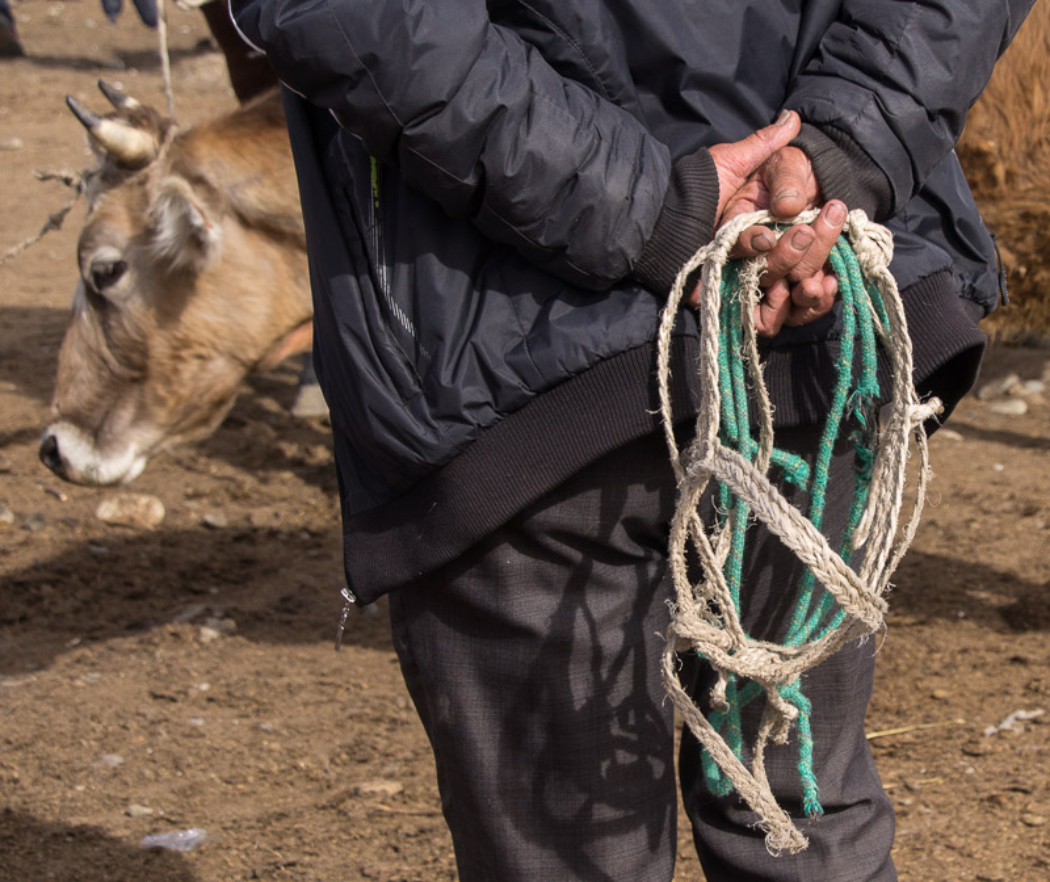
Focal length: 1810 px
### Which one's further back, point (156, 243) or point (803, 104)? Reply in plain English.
I think point (156, 243).

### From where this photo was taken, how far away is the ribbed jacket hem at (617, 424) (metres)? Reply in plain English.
The depth is 1.19 meters.

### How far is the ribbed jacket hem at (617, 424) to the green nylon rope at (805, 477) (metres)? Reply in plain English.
That's roughly 0.14 meters.

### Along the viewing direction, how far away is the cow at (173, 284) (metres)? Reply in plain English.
It's about 2.44 meters away.

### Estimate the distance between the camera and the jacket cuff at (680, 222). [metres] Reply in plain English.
The depth is 1.18 meters.

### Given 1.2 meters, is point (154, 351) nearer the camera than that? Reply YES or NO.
NO

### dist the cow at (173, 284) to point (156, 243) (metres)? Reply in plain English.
Best guess: 0.07 meters.

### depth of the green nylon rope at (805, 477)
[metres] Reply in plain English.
Around 1.22 meters.

